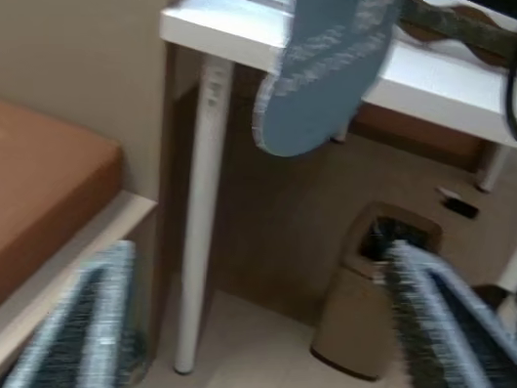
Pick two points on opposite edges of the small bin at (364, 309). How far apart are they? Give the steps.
Real span ≈ 35.8 cm
Edge pixels: (341, 370), (404, 208)
Apparent span = √((404 − 341)² + (370 − 208)²) = 174 px
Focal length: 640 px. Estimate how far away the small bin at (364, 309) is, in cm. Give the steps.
Distance from the camera = focal length × real span / apparent span = 640 × 35.8 / 174 = 131.7 cm
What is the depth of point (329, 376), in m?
1.347
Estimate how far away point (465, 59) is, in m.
0.773
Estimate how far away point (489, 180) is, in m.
2.011
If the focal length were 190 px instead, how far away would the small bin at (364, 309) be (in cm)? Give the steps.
Distance from the camera = focal length × real span / apparent span = 190 × 35.8 / 174 = 39.1 cm
